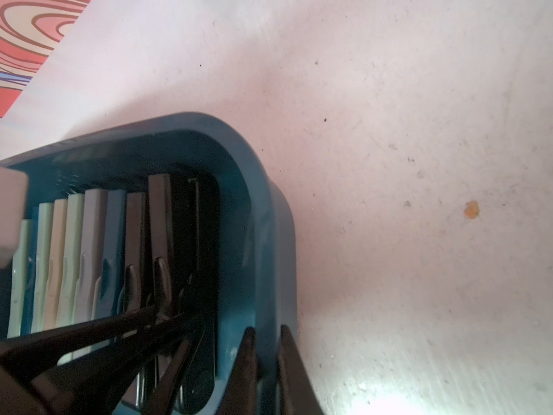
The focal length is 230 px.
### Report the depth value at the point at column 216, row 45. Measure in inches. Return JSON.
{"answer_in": 7.5}

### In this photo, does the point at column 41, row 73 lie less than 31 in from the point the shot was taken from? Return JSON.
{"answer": true}

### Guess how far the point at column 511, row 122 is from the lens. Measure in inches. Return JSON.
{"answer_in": 4.4}

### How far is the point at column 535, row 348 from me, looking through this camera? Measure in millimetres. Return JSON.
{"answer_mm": 103}

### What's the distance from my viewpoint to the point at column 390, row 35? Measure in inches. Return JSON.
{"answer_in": 5.4}

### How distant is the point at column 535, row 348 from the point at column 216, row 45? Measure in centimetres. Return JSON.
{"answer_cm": 25.6}

